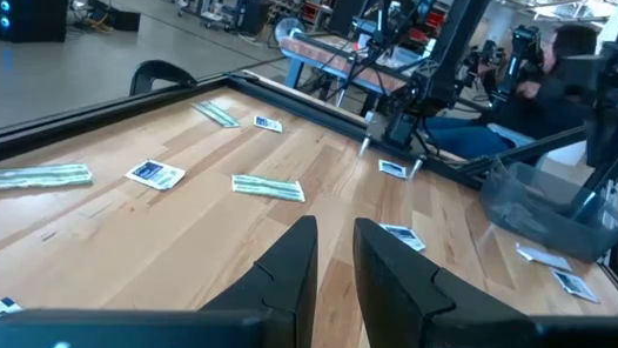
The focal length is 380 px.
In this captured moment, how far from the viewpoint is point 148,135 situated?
0.49 metres

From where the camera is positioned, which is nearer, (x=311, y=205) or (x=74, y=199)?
(x=74, y=199)

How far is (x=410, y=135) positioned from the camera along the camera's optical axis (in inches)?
29.45

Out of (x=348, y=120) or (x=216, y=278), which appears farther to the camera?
(x=348, y=120)

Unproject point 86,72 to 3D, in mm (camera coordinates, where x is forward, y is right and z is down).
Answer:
(3156, -1870, -855)

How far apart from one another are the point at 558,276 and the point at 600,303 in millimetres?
56

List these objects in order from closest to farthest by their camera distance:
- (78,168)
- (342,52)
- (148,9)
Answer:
(78,168), (342,52), (148,9)

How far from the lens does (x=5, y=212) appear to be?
306 mm

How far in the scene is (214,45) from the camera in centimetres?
429.5

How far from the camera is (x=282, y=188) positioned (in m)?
0.49

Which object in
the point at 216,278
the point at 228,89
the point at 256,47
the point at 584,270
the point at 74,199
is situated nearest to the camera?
the point at 216,278

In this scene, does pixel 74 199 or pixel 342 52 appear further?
pixel 342 52

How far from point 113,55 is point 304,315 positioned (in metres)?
4.21

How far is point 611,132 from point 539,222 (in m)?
0.19

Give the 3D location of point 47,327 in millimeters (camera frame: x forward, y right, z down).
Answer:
(34, -23, 14)

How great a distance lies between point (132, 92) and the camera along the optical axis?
2.110 ft

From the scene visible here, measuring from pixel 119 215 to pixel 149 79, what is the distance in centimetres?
37.6

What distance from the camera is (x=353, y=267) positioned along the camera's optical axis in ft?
1.28

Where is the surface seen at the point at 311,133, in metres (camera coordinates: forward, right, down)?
(0.723, 0.005, -0.077)

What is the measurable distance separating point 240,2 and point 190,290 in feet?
14.96

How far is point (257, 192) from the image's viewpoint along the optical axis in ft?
1.51

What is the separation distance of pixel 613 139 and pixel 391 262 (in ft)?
1.72

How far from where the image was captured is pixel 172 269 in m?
0.31
